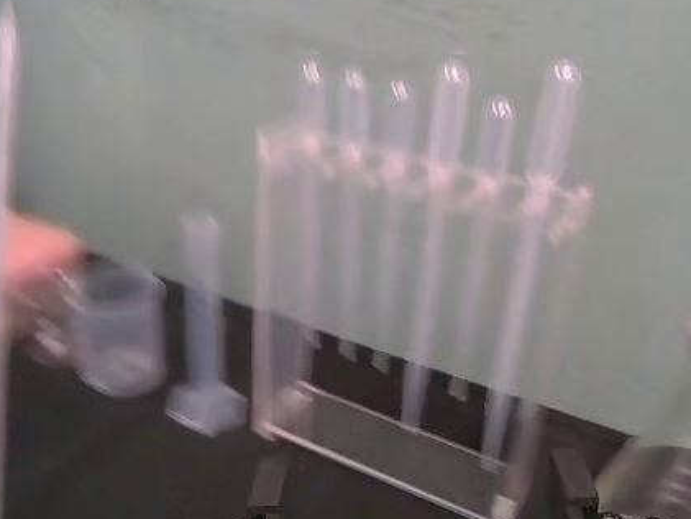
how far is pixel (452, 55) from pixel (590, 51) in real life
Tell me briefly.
I'd say 0.133 metres.

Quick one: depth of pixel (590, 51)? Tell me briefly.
Maybe 0.565 metres.

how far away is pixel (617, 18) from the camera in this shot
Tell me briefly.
Its depth is about 0.544 metres.

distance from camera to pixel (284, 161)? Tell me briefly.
Approximately 0.320 metres.

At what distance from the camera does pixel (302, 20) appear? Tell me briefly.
I'd say 0.695 metres.

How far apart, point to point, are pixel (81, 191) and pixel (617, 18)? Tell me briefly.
Just about 0.779 metres.

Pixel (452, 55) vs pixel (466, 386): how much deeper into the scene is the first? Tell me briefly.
0.187 metres more distance.

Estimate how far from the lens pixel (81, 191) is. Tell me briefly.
Estimated at 0.987 metres.

